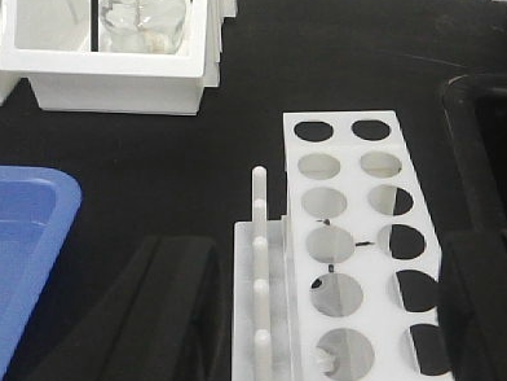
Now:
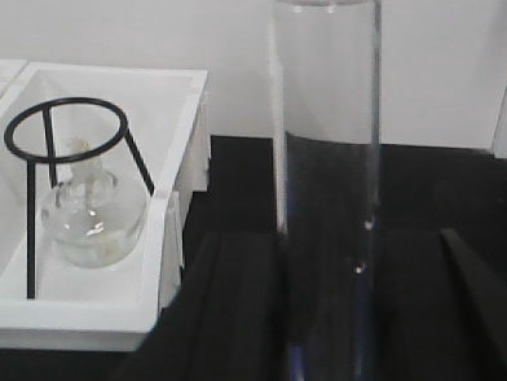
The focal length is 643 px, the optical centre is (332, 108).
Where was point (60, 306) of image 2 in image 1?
[122, 56]
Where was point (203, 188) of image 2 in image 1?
[232, 14]
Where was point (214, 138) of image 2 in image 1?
out of view
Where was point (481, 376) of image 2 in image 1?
on the gripper
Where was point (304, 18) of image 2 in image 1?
out of view
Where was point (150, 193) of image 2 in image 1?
out of view
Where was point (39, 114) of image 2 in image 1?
out of view
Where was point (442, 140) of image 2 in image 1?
out of view
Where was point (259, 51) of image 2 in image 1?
out of view
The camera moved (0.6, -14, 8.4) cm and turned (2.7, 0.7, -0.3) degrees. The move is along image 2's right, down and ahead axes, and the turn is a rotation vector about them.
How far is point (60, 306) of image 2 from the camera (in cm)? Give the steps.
In image 1: (122, 56)
Lens distortion: small
With the camera's turn undone = (122, 56) rotated by (-2.7, -0.7, 0.3) degrees = (114, 85)
Parallax in y = 85 - 306 = -221 px
Pixels from centre = 85 - 108 = -23 px
Depth = (focal length * move down - pixels from centre * move ahead) / parallax = (643 * (-14) - (-23) * 8.4) / (-221) = (-9002 - (-193.2)) / (-221) = -8808.8 / (-221) = 39.9 cm
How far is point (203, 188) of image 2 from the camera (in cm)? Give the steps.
In image 1: (232, 14)
Lens distortion: small
With the camera's turn undone = (232, 14) rotated by (-2.7, -0.7, 0.3) degrees = (225, 44)
Parallax in y = 44 - 188 = -144 px
Pixels from centre = 44 - 108 = -64 px
Depth = (focal length * move down - pixels from centre * move ahead) / parallax = (643 * (-14) - (-64) * 8.4) / (-144) = (-9002 - (-537.6)) / (-144) = -8464.4 / (-144) = 58.8 cm
